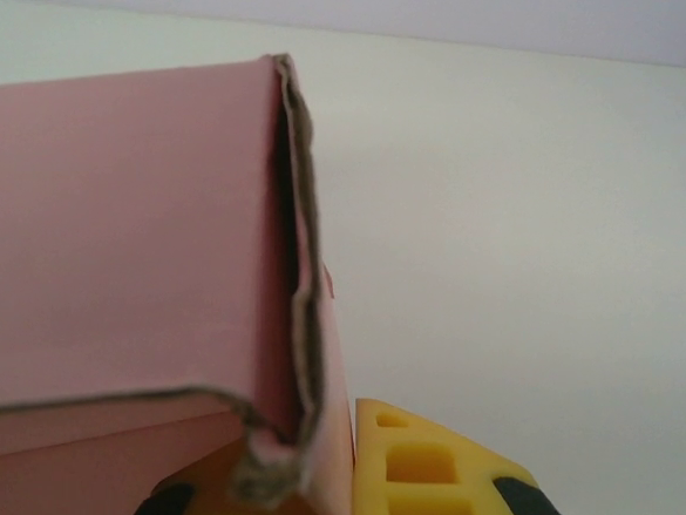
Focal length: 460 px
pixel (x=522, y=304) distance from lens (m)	0.318
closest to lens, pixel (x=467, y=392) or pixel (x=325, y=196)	pixel (x=467, y=392)
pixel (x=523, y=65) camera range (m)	0.473
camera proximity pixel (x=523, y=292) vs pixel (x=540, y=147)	pixel (x=523, y=292)
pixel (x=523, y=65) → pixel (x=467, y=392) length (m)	0.360
